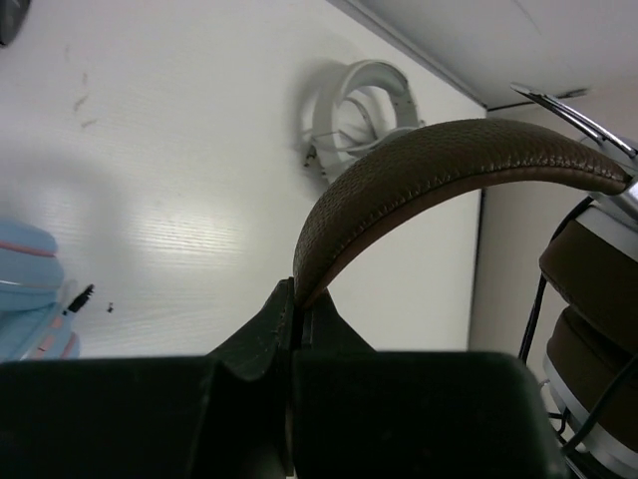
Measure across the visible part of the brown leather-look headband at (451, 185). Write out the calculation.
True size ≈ 7.8 cm
Edges: (298, 241), (574, 141)
Size in the image = √((574 - 298)² + (241 - 141)²) = 294 px
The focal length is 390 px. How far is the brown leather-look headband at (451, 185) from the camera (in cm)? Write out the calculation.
Depth = focal length · true size / size in the image = 390 · 7.8 / 294 = 10.3 cm
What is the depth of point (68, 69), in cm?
31.4
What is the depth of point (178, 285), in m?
0.389
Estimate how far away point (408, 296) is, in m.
0.670
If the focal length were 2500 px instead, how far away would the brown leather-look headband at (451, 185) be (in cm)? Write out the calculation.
Depth = focal length · true size / size in the image = 2500 · 7.8 / 294 = 66.3 cm
